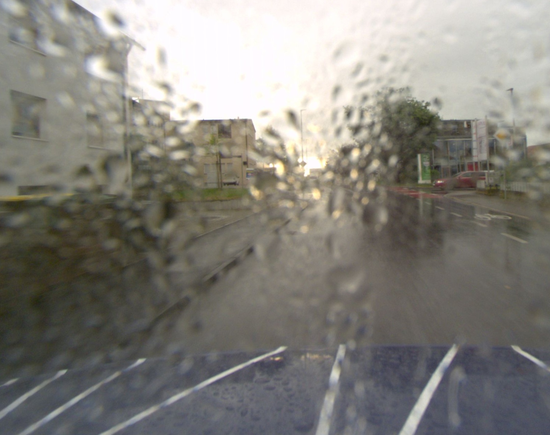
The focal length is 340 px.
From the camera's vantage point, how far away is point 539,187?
10271 millimetres

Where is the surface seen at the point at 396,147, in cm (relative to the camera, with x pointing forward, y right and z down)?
(3219, 1261, -706)

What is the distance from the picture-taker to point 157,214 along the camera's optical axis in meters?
6.82

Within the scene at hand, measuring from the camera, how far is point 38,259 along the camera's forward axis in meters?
5.75

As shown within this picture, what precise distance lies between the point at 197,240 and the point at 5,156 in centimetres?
617

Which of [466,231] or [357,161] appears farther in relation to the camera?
[357,161]

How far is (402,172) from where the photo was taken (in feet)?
110

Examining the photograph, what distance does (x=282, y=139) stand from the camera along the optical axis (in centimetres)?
3077

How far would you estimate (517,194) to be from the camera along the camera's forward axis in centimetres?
1177

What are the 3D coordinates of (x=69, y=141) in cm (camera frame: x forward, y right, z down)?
(1267, -659, -264)

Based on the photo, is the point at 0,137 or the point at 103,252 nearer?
the point at 103,252

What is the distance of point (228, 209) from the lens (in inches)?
578

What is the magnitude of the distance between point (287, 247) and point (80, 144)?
921 cm

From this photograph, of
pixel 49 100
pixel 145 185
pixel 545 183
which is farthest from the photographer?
pixel 145 185

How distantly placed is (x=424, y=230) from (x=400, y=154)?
26.6m

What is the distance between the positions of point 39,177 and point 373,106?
31542mm

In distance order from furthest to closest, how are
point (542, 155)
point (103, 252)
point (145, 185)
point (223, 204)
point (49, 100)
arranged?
point (542, 155) > point (145, 185) > point (223, 204) > point (49, 100) > point (103, 252)

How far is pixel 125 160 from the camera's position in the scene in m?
15.1

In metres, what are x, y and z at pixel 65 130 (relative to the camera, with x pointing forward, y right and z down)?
(12.48, -6.64, -2.96)

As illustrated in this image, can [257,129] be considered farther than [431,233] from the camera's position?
Yes

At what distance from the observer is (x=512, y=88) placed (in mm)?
16898

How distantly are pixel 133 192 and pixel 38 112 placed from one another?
4.90 m

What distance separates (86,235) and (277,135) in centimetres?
2715
